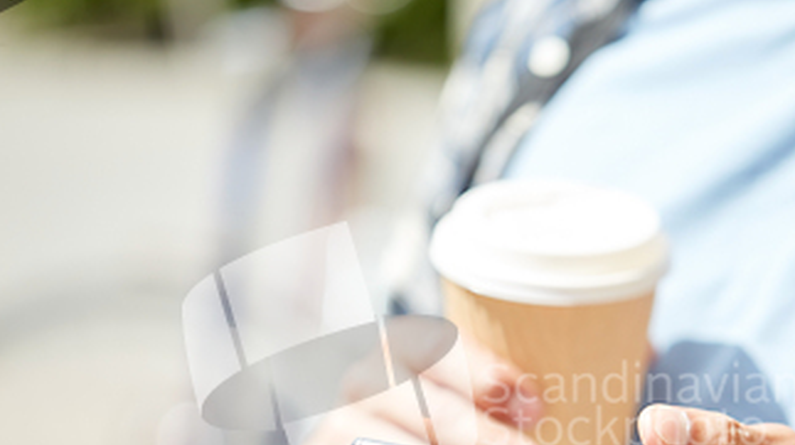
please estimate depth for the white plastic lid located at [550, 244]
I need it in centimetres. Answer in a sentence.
The distance from the camera to the white plastic lid located at [550, 244] is 44.4 cm.

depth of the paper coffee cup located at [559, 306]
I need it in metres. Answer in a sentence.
The camera is separated from the paper coffee cup located at [559, 306] by 0.427 m.

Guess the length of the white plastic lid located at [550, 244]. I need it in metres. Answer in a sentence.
Based on the photo, the length of the white plastic lid located at [550, 244] is estimated at 0.092 m.

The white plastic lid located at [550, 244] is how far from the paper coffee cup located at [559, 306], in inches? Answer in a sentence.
Going straight from the paper coffee cup located at [559, 306] to the white plastic lid located at [550, 244] covers 1.2 in.

